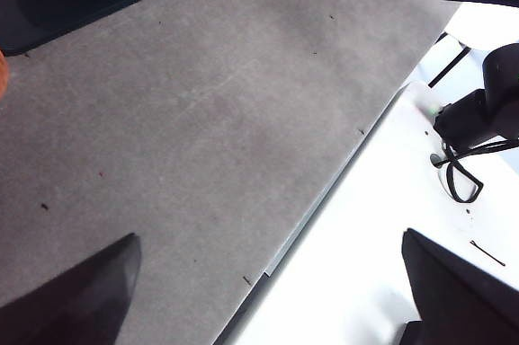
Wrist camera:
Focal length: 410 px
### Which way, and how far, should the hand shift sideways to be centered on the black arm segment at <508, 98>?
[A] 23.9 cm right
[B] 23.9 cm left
[A]

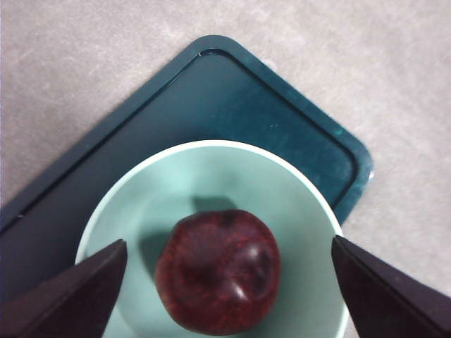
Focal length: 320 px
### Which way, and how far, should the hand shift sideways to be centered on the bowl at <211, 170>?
1.2 cm left.

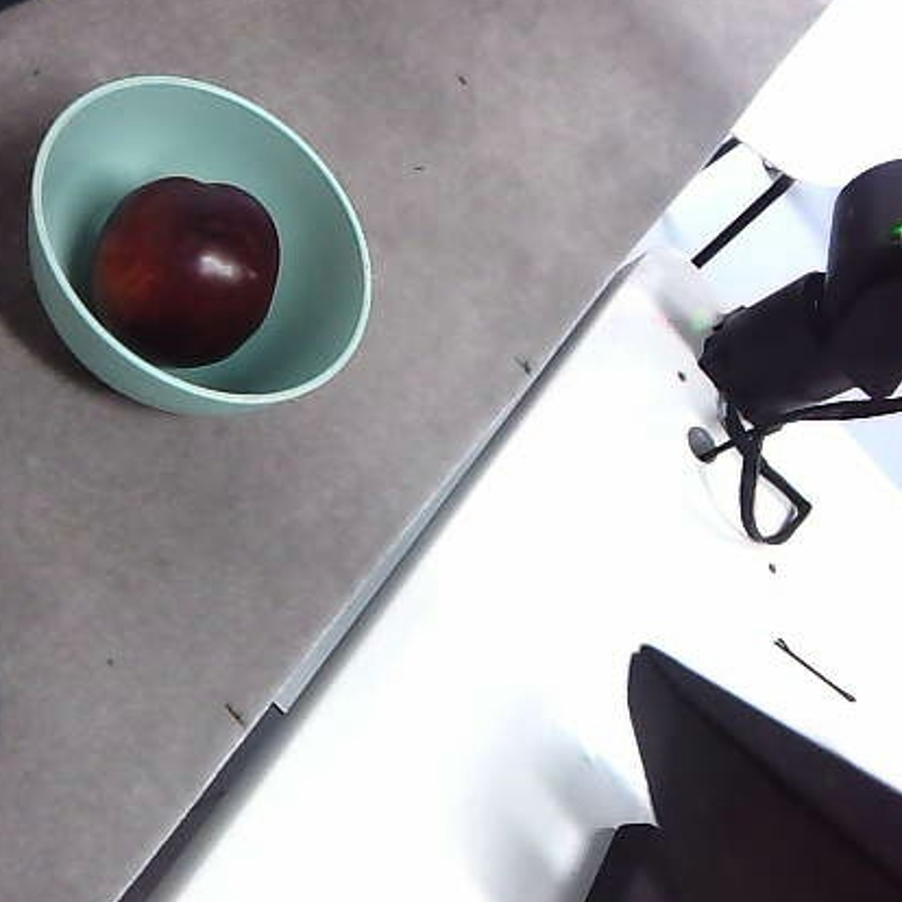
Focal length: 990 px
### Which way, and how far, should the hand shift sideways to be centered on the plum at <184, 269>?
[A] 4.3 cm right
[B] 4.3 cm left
[B]

